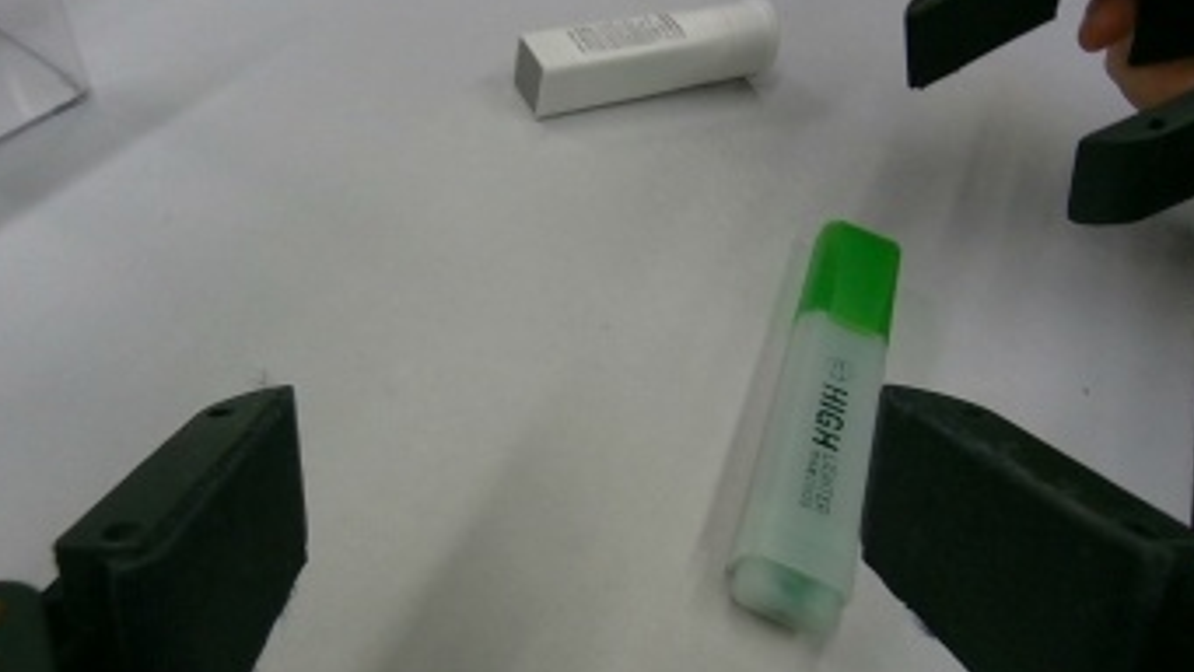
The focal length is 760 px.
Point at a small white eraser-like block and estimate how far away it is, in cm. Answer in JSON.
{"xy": [614, 61], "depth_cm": 23.5}
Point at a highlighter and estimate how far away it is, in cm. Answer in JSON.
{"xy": [796, 554], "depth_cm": 15.7}
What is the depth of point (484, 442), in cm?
17.7
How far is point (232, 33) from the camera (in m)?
0.24
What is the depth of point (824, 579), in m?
0.15
